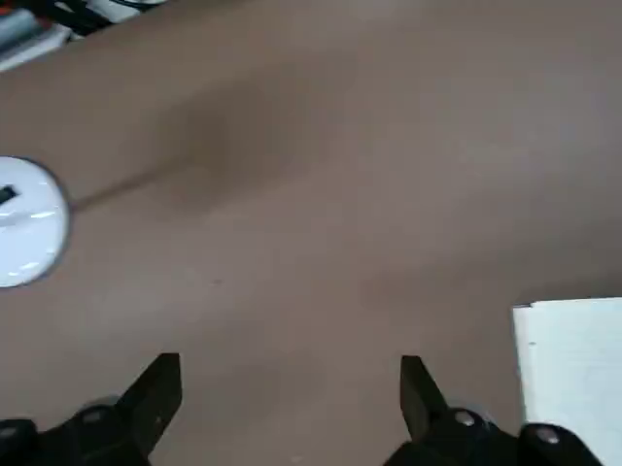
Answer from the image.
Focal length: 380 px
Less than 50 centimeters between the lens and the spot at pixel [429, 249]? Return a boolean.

true

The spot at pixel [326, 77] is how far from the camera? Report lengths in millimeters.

375

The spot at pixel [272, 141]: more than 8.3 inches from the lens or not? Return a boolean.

true

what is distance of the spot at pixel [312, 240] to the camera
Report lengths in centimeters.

37.5

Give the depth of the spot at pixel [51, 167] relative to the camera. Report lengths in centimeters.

40.5

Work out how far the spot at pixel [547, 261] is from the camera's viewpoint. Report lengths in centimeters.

35.2

